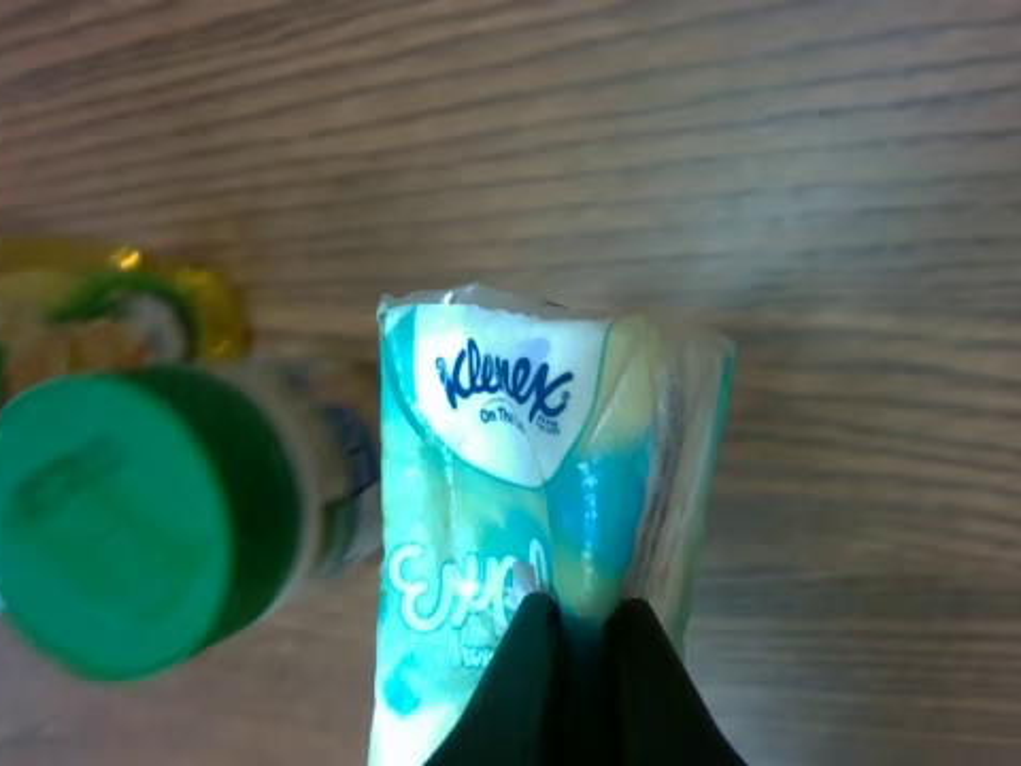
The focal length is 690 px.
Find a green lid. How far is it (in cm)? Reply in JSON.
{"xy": [135, 477], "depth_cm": 14.0}
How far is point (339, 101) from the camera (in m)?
0.213
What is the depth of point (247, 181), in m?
0.222
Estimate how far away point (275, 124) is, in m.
0.218
